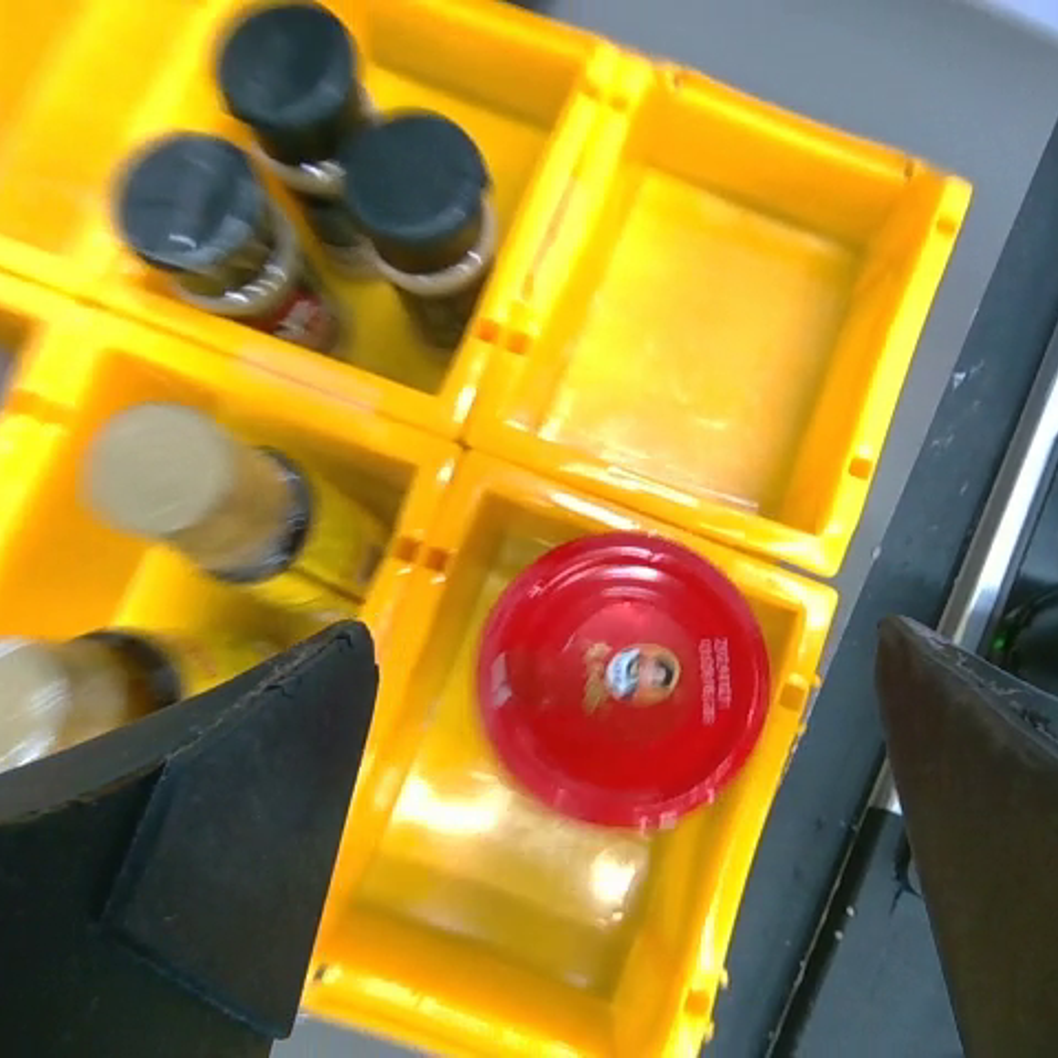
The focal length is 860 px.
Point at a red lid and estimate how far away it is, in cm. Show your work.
Location: (620, 662)
Opposite edges: (623, 534), (623, 825)
Apparent span = 825 − 534 = 291 px
Real span ≈ 6.3 cm
Distance = focal length × real span / apparent span = 860 × 6.3 / 291 = 18.6 cm
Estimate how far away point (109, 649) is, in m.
0.197
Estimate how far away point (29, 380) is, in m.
0.249
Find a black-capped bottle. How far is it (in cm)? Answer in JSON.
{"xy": [199, 219], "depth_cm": 22.9}
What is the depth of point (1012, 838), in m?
0.095
